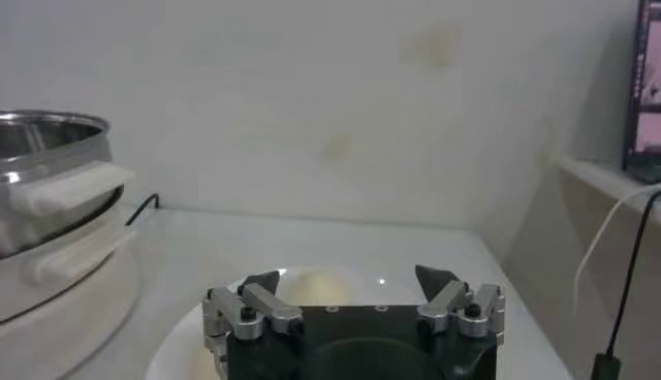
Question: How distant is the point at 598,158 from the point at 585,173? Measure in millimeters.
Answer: 55

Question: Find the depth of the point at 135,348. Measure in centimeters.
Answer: 37.9

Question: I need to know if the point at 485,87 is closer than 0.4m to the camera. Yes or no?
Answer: No

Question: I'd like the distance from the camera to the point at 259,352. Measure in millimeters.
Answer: 134

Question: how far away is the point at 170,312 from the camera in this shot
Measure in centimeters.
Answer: 43.5

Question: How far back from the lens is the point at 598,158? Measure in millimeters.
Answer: 591

